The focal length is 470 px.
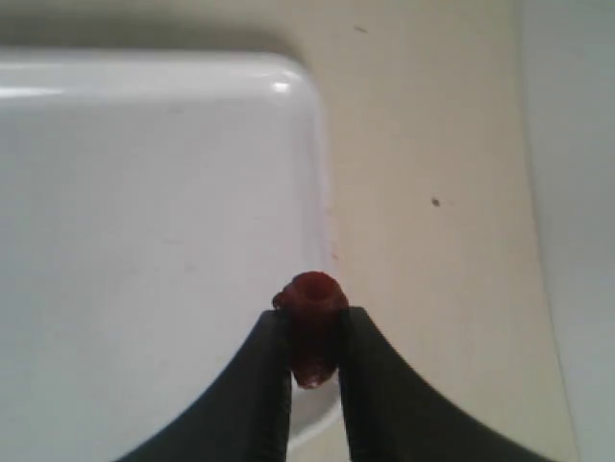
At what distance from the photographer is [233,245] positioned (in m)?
0.23

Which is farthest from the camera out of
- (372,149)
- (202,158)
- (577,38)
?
(577,38)

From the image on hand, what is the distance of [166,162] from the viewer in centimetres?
20.8

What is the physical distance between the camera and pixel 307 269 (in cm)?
25.8

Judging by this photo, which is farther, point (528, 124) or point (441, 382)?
point (528, 124)

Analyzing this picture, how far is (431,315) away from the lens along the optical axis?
0.33 metres

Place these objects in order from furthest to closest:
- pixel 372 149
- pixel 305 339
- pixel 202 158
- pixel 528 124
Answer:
1. pixel 528 124
2. pixel 372 149
3. pixel 202 158
4. pixel 305 339

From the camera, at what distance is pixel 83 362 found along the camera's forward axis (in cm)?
19.3

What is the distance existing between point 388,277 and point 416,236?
3.6 centimetres

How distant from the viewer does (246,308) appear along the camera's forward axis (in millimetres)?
239

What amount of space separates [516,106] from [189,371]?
1.015 feet

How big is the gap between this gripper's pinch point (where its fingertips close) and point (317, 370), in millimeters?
6

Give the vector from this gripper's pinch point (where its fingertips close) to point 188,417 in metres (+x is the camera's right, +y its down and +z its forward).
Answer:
(-0.019, -0.003, -0.047)

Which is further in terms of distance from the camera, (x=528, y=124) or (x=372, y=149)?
(x=528, y=124)

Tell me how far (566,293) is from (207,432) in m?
0.39

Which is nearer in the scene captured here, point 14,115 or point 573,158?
point 14,115

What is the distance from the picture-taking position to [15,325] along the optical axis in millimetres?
178

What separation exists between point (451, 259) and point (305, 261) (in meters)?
0.13

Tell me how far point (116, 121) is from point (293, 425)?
177 mm

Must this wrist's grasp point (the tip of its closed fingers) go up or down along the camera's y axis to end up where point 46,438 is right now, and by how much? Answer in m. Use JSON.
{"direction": "down", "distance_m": 0.056}

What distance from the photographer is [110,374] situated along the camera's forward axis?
0.656ft

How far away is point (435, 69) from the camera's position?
31.9 centimetres

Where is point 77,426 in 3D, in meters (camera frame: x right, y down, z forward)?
(-0.093, 0.087, 0.195)

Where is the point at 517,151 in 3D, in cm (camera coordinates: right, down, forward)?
(16.9, -4.9, 38.2)

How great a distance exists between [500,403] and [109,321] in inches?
12.10

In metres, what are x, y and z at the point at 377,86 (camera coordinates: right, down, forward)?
(0.043, -0.076, 0.288)

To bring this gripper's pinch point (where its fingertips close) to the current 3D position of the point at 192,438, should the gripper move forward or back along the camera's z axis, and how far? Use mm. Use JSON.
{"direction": "back", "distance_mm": 54}
